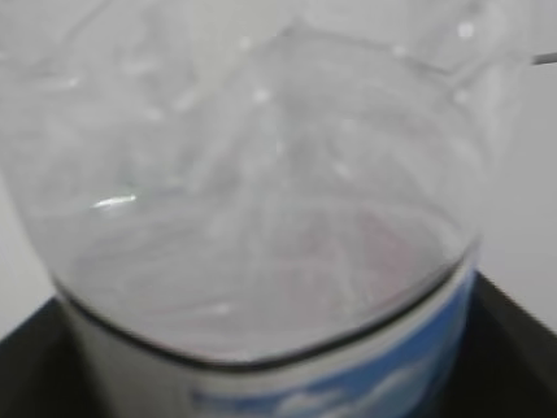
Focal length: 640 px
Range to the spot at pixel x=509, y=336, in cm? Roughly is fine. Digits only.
9
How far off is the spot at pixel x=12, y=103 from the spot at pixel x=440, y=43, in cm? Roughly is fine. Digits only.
23
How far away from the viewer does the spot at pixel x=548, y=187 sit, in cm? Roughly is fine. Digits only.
32
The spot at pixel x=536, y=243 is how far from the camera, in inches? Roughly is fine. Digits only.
12
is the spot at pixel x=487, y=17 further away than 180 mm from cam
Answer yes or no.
yes
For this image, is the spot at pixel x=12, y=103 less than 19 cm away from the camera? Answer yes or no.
no
